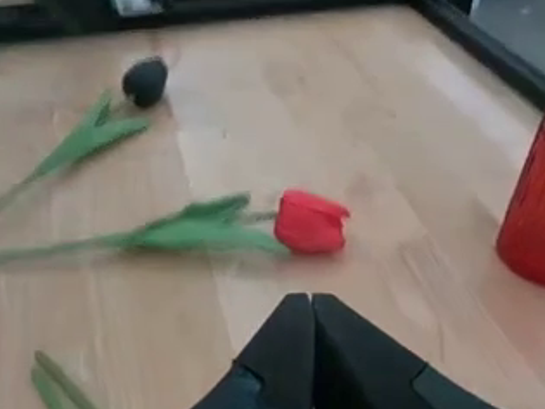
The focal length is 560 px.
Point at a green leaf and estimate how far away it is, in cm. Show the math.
Location: (184, 233)
Edge pixels: (141, 232), (272, 236)
Size in the image = sqrt((272 - 141)**2 + (236 - 232)**2) = 131 px
Physical size ~ 7.9 cm
Depth = focal length * physical size / size in the image = 560 * 7.9 / 131 = 33.8 cm
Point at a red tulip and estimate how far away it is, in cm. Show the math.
Location: (312, 217)
Edge pixels: (278, 215), (341, 233)
Size in the image = sqrt((341 - 278)**2 + (233 - 215)**2) = 66 px
Physical size ~ 3.9 cm
Depth = focal length * physical size / size in the image = 560 * 3.9 / 66 = 33.1 cm
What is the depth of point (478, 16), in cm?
289.2
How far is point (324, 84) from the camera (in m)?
0.507
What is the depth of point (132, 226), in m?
0.360
